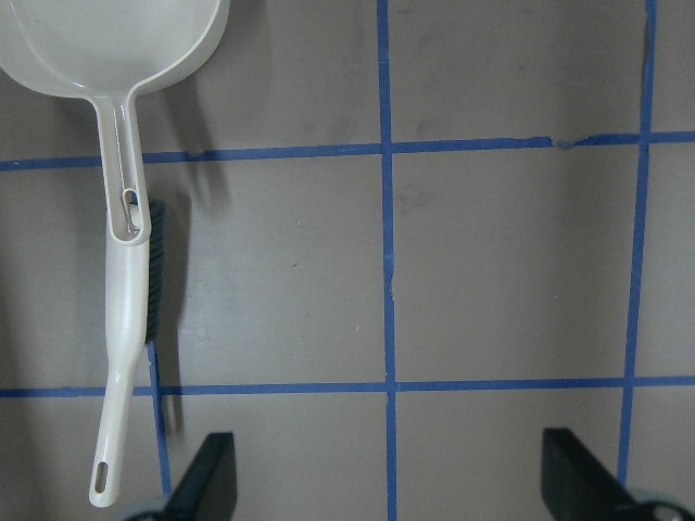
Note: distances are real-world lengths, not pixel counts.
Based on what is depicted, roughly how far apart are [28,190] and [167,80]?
0.622ft

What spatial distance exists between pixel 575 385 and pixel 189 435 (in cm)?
40.2

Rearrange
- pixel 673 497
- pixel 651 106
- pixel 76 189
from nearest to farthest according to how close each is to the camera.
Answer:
pixel 651 106, pixel 76 189, pixel 673 497

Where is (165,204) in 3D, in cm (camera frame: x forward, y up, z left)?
(49.1, 5.6, 17.8)

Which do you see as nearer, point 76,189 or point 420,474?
point 76,189

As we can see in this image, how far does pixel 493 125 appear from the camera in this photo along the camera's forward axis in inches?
18.27

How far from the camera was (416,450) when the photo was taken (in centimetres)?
52.6

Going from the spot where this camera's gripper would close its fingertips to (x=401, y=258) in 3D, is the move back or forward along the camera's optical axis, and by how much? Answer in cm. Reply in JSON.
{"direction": "forward", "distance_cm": 32.9}

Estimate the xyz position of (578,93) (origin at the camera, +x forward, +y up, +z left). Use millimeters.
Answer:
(457, 153, -208)

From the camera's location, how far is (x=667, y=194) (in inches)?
18.48

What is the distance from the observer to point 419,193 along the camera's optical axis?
1.568 feet

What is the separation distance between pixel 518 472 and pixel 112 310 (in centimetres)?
43.3

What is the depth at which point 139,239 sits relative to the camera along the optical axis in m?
0.398

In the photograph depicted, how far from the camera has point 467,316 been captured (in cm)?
49.8

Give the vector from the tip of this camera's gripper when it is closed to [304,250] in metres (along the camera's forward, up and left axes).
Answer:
(0.333, 0.069, 0.056)

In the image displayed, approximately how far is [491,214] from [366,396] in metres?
0.221

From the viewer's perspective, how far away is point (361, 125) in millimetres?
470

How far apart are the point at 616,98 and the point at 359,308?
30.6 centimetres

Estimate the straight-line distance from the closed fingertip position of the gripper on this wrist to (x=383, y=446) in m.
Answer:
0.391

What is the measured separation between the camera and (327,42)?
0.459 metres

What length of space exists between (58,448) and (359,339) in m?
0.350

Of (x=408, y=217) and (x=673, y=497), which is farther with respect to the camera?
(x=673, y=497)

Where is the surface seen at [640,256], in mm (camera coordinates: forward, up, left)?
(481, 5, -278)

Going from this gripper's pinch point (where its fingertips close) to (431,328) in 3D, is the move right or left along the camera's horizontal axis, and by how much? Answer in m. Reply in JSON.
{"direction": "right", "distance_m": 0.070}

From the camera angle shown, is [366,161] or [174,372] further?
[174,372]

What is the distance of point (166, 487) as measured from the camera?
0.545m

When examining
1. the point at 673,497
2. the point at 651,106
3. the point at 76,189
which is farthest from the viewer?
the point at 673,497
